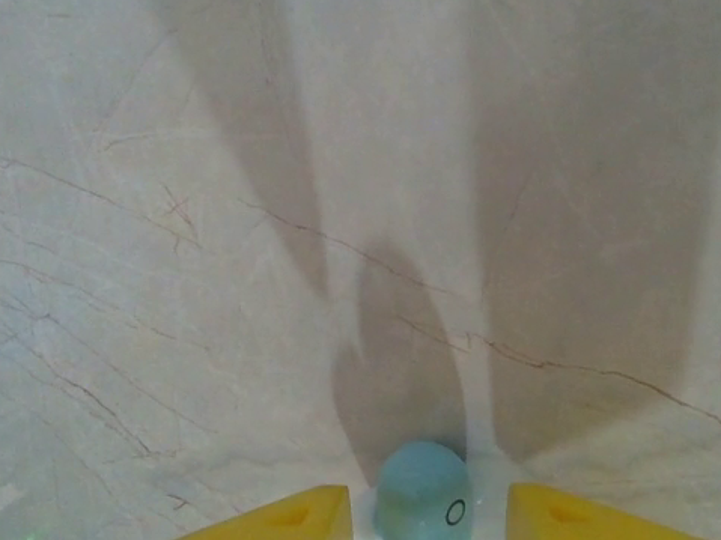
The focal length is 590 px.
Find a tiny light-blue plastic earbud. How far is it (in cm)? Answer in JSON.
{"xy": [423, 510], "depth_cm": 9.0}
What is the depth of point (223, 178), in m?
0.10
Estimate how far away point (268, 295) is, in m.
0.10
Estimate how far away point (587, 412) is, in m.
0.09
